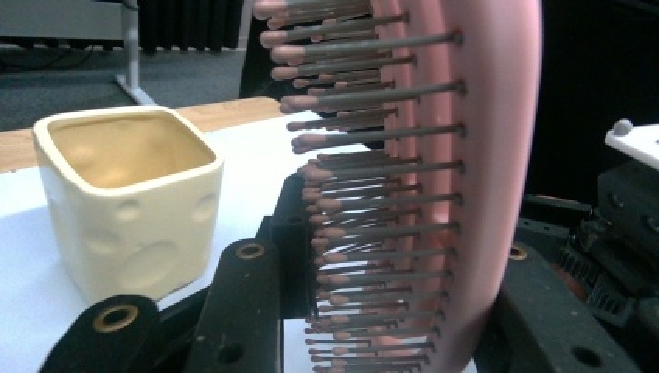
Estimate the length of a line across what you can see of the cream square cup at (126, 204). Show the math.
Real size ≈ 9.7 cm
Opposite edges: (50, 213), (218, 194)
Size in the image = √((218 - 50)² + (213 - 194)²) = 169 px
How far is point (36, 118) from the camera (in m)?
1.25
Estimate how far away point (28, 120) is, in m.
1.22
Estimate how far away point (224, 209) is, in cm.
33.4
